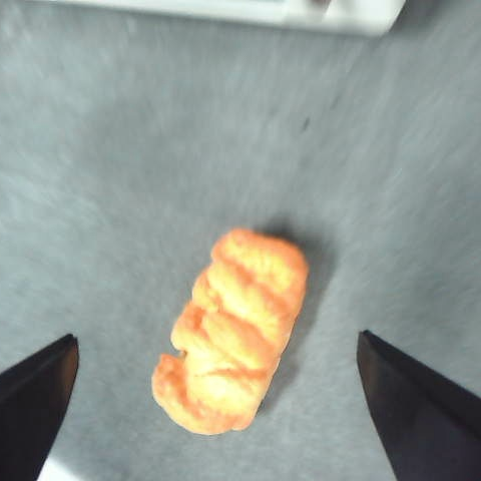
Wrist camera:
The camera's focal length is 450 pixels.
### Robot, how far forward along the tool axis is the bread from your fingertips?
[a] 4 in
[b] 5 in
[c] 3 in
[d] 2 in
a

